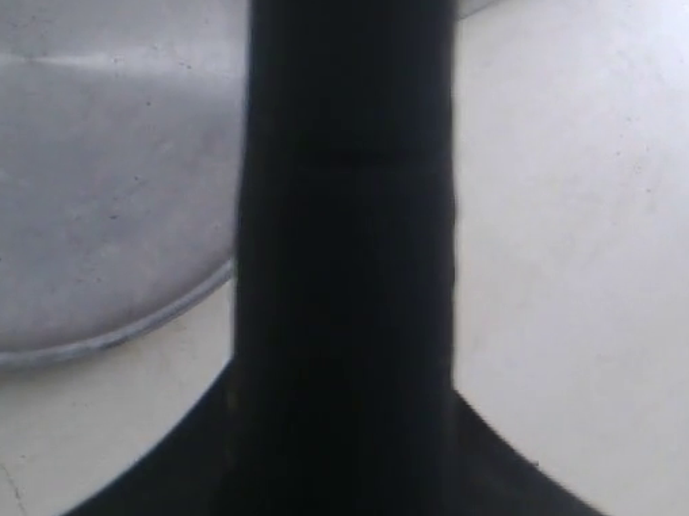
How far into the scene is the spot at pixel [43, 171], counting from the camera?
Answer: ~0.217 metres.
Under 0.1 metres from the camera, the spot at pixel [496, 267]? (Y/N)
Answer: N.
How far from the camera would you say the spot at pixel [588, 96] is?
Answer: ~0.260 metres.
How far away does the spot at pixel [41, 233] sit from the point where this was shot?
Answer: ~0.214 metres.
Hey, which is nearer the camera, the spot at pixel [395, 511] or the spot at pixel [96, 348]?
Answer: The spot at pixel [395, 511].
